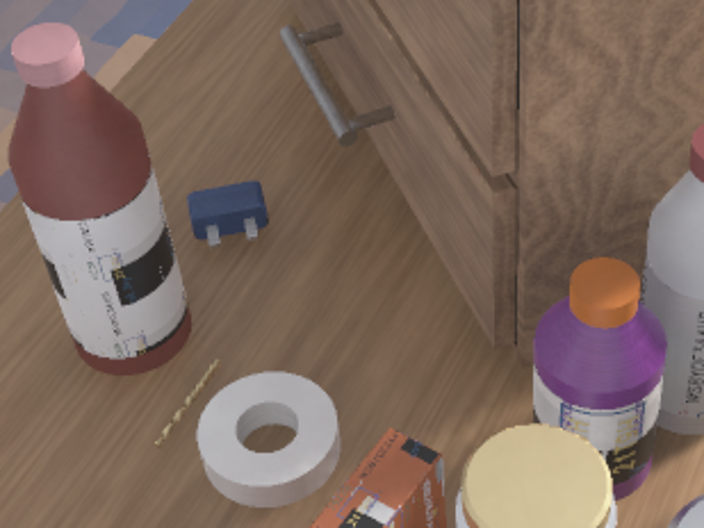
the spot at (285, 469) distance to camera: 68.4 centimetres.
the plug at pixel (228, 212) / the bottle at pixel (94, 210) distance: 15.0 centimetres.
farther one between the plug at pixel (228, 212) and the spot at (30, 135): The plug at pixel (228, 212).
